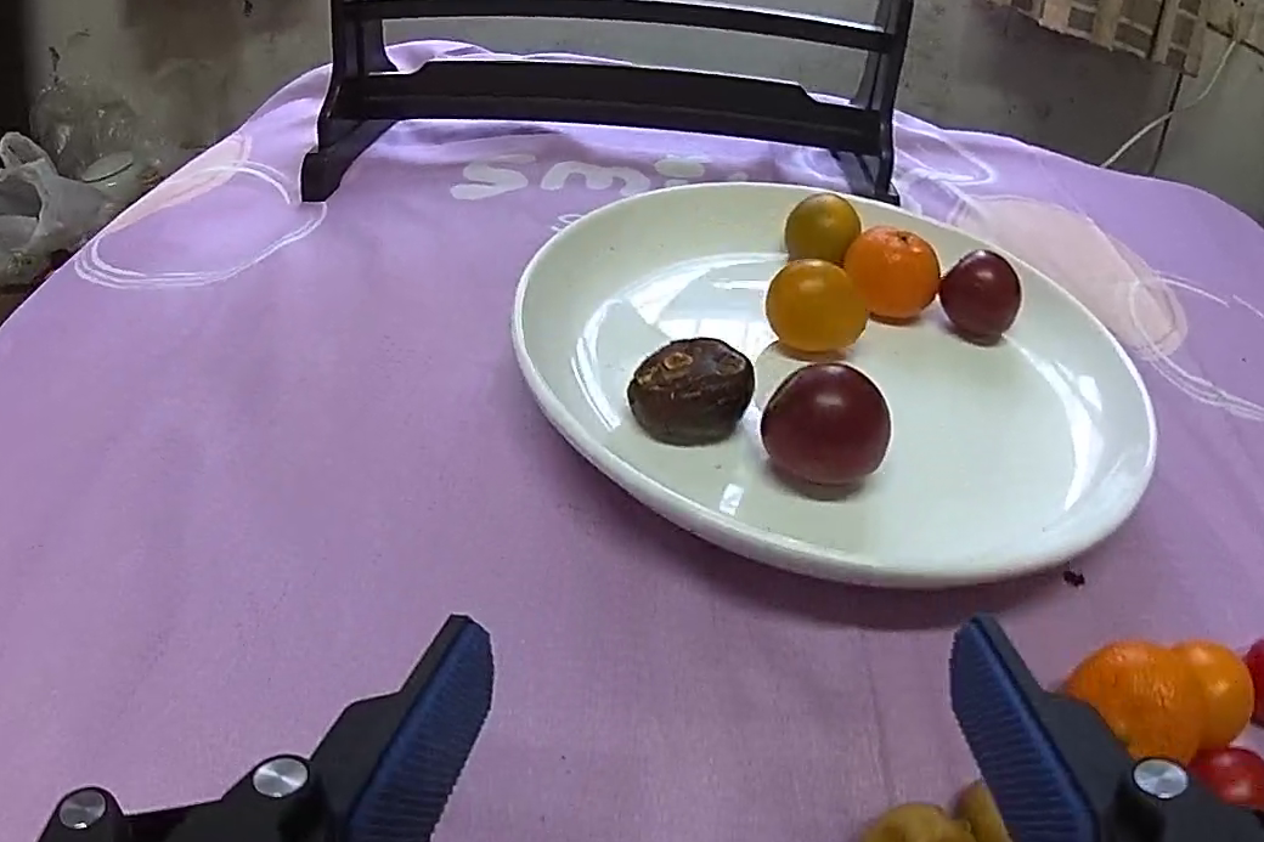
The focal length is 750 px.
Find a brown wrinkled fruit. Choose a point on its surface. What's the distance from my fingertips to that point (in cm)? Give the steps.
Where the fingertips would meet: pixel (717, 633), depth ≈ 13.1 cm
Brown wrinkled fruit: pixel (690, 391), depth ≈ 24.4 cm
Ahead = object depth − fingertip depth = 24.4 − 13.1 = 11.3 cm
Right of the fingertips ≈ -0.9 cm
Down from the fingertips ≈ -5.0 cm
Straight-line distance = √(ahead² + right² + down²) = √(11.3² + (-0.9)² + (-5.0)²) = 12.4 cm
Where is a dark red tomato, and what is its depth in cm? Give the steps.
Position in the image: (825, 424)
Opposite edges: (782, 480), (870, 381)
Apparent size = √((870 − 782)² + (480 − 381)²) = 132 px
True size ≈ 4.2 cm
Distance from the camera = focal length × true size / apparent size = 750 × 4.2 / 132 = 23.9 cm
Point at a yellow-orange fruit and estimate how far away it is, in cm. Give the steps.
Position in the image: (816, 305)
Opposite edges: (765, 309), (865, 309)
Apparent size = 865 − 765 = 100 px
True size ≈ 4.1 cm
Distance from the camera = focal length × true size / apparent size = 750 × 4.1 / 100 = 30.7 cm
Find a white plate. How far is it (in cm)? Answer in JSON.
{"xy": [972, 514], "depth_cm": 24.9}
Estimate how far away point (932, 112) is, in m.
1.029
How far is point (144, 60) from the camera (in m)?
0.861
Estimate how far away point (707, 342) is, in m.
0.263
